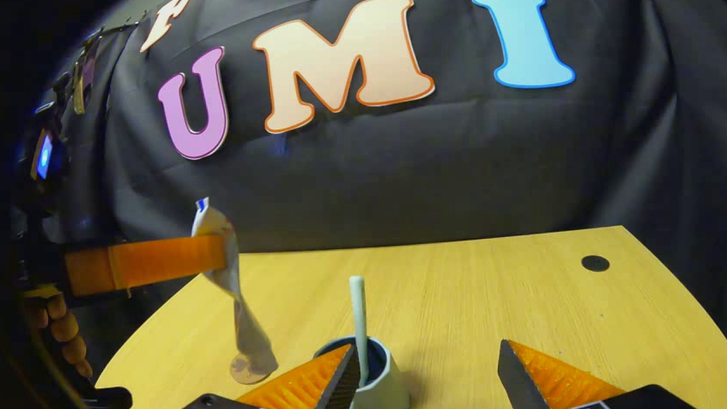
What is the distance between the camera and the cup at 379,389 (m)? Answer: ~0.178 m.
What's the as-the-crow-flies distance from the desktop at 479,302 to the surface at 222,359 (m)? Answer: ~0.433 m.
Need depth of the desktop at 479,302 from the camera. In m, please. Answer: ~0.356 m.
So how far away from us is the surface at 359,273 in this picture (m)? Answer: ~0.538 m.
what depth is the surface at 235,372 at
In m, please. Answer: ~0.316 m.
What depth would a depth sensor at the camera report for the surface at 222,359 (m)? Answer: ~0.350 m.
